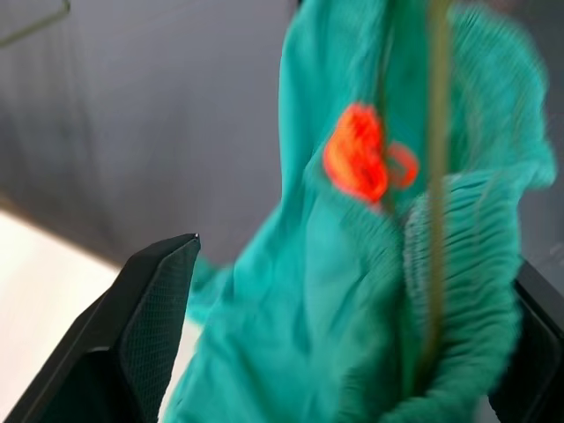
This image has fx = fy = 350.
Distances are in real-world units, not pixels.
As the crow flies, the spot at <180, 244> to the spot at <89, 341> is 3.5 cm.
Seen from the camera, the spot at <441, 352> lies at a depth of 6.7 cm.
The segment joining the spot at <441, 352> and the spot at <494, 209> has a length of 3.0 cm.
